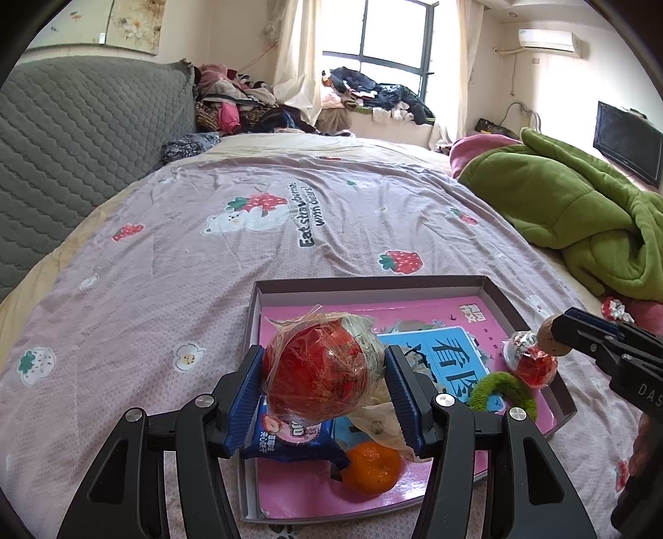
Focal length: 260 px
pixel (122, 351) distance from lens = 19.7cm.
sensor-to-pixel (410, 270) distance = 36.2cm.
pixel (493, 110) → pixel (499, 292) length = 332.7cm.
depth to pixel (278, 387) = 9.6cm.
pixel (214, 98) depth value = 125.4cm.
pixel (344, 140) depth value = 127.3cm.
